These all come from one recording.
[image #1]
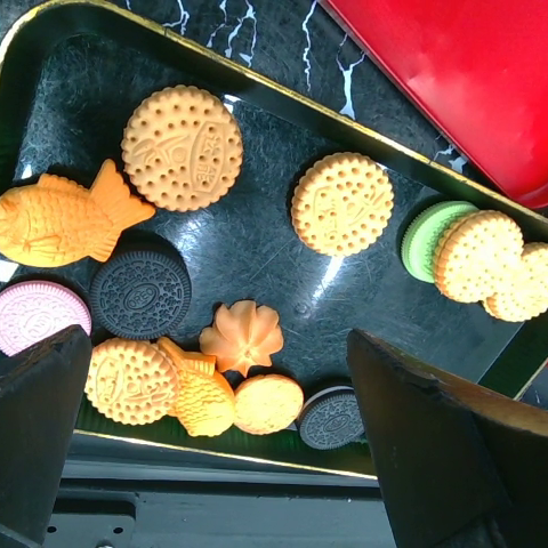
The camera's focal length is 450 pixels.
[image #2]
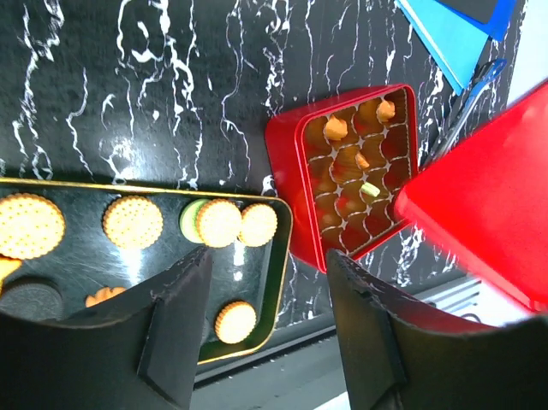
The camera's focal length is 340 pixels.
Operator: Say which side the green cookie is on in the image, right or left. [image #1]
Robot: Right.
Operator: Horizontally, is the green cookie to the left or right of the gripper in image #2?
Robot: Left.
